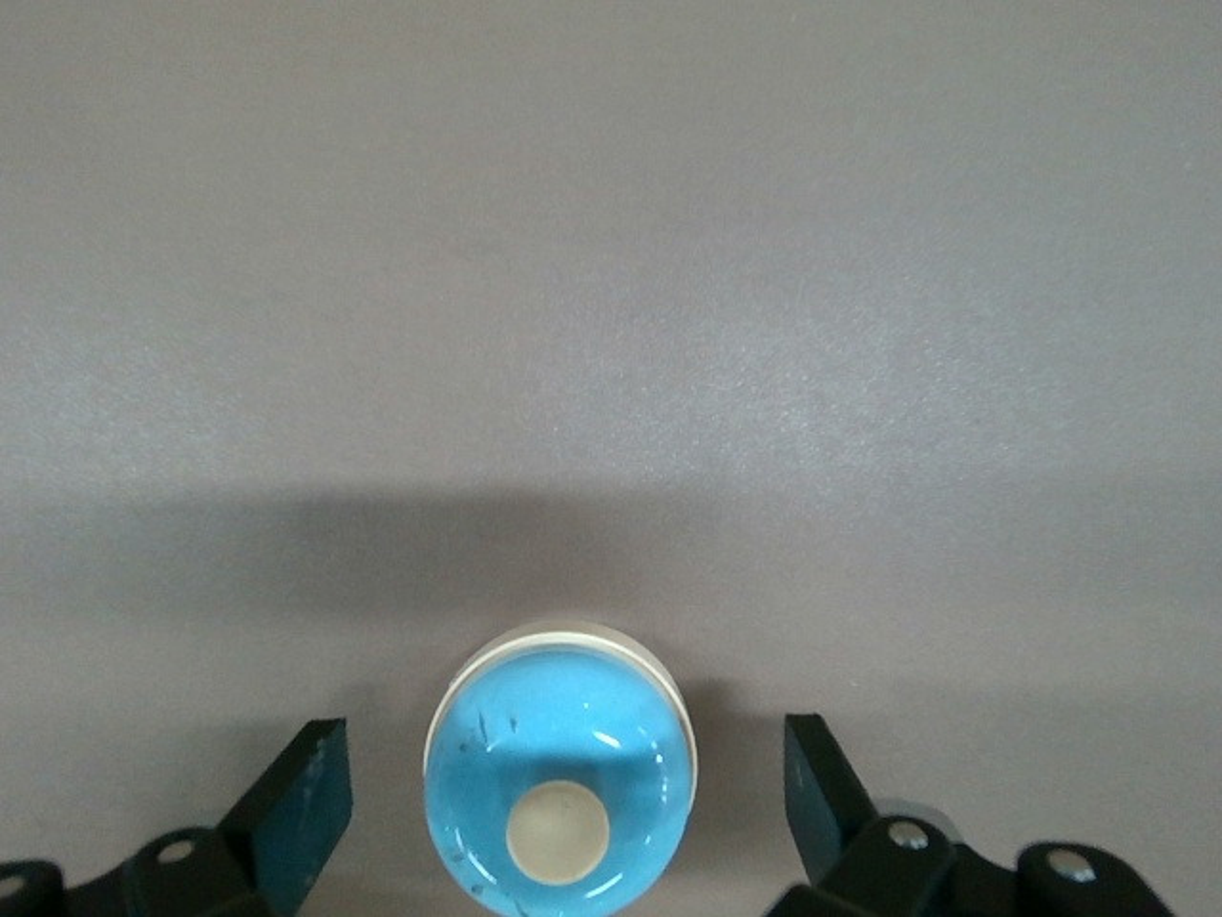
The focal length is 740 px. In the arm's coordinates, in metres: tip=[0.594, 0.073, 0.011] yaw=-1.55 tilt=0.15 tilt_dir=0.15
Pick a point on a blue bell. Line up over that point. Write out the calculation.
Blue bell: at (558, 805)
Where the gripper would land: (566, 730)
Error right in the image ≈ 0.000 m
Error up in the image ≈ -0.008 m
Image right, in the arm's axes = (cos(yaw), sin(yaw)) = (cos(-1.55), sin(-1.55)) = (0.021, -1.000)
Image up, in the arm's axes = (-sin(yaw), cos(yaw)) = (1.000, 0.021)
Move = error right * image right + error up * image up = 0.000 * (0.021, -1.000) + (-0.008) * (1.000, 0.021) = (-0.008, 0.000) m
Target = tip + move = (0.594, 0.073) + (-0.008, 0.000) = (0.586, 0.073) m
Distance to move = sqrt((-0.008)^2 + 0.000^2) = 0.008 m
Lined up to begin with (within 0.02 m)? 0.008 < 0.02, so yes
